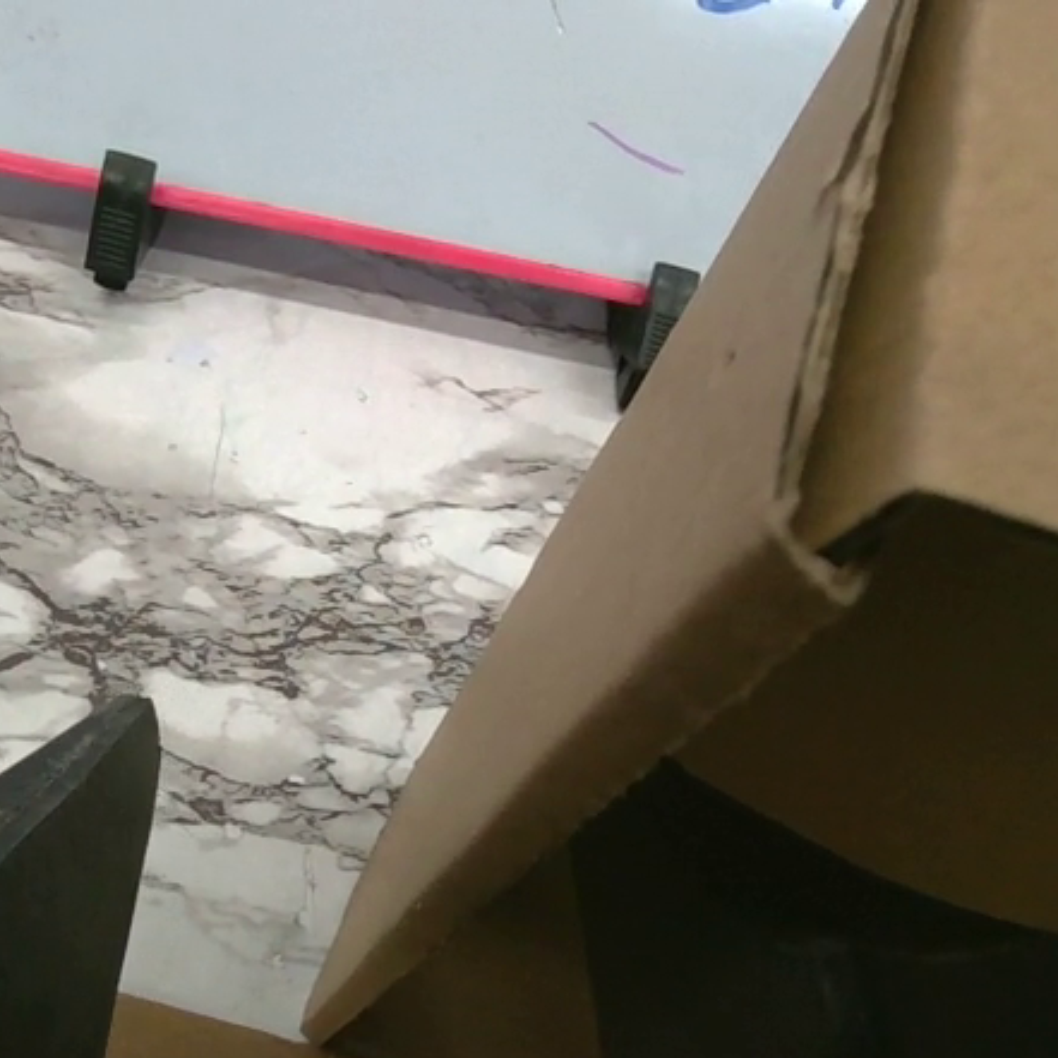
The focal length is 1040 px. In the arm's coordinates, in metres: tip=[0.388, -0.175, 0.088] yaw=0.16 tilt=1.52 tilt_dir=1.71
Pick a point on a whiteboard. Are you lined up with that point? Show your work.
Whiteboard: at (519, 137)
Going straight down, the gripper lands at: (283, 898)
Error right in the image ≈ 0.044 m
Error up in the image ≈ 0.193 m
Image right, in the arm's axes = (cos(yaw), sin(yaw)) = (cos(0.16), sin(0.16)) = (0.987, 0.159)
Image up, in the arm's axes = (-sin(yaw), cos(yaw)) = (-0.159, 0.987)
Move = error right · image right + error up · image up = 0.044 · (0.987, 0.159) + 0.193 · (-0.159, 0.987) = (0.013, 0.197) m
Target = tip + move = (0.388, -0.175) + (0.013, 0.197) = (0.401, 0.022) m
Distance to move = √(0.013² + 0.197²) = 0.197 m
Lined up (within 0.02 m)? 0.197 ≥ 0.02, so no
